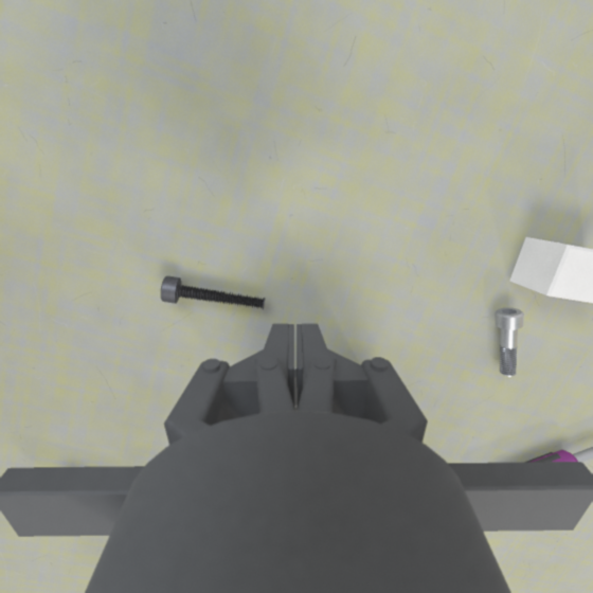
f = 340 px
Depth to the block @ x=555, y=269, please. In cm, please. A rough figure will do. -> 18
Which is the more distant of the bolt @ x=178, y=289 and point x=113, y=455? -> point x=113, y=455
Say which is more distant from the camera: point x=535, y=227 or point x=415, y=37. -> point x=535, y=227
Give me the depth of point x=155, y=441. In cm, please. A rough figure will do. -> 23
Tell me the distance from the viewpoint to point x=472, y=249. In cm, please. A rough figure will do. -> 21
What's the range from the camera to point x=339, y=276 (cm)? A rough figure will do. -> 21
